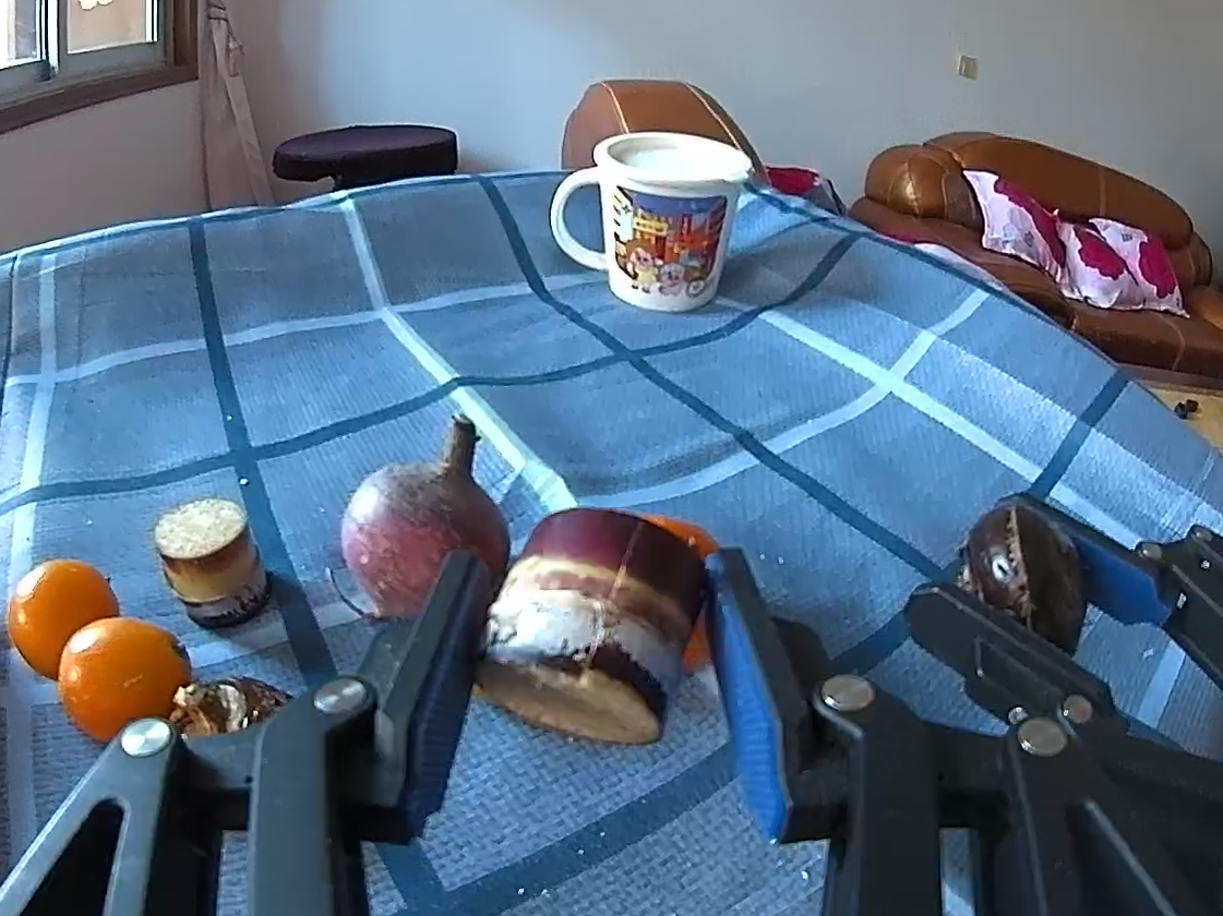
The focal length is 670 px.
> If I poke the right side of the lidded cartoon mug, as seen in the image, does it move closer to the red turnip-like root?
Yes
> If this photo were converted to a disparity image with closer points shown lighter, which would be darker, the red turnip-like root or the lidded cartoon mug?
The lidded cartoon mug
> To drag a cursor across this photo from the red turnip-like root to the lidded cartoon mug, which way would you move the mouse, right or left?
Right
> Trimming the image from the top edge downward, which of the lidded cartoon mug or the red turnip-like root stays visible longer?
The red turnip-like root
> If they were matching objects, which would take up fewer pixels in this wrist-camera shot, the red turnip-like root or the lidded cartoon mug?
The lidded cartoon mug
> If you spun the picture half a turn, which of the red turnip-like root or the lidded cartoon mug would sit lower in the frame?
The lidded cartoon mug
